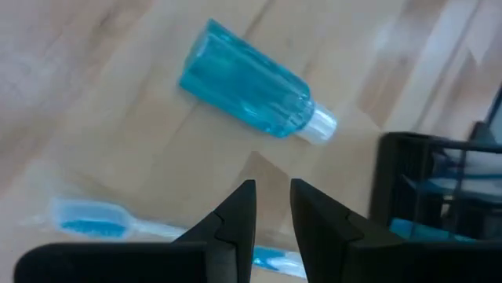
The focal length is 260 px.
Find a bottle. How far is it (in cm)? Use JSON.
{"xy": [230, 75], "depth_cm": 12.0}
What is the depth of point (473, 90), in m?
0.267
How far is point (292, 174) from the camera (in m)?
0.168
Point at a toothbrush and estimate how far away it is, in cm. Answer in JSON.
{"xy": [92, 219], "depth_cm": 10.4}
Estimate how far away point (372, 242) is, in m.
0.057
